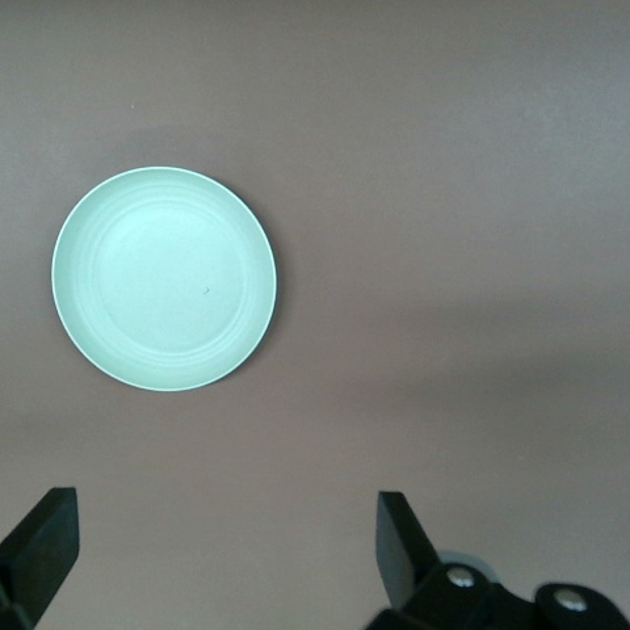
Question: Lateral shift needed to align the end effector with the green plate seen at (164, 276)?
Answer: 9.1 centimetres left

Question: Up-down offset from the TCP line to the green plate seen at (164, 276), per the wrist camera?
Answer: 5.9 centimetres up

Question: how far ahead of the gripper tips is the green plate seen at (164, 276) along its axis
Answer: 37.6 centimetres

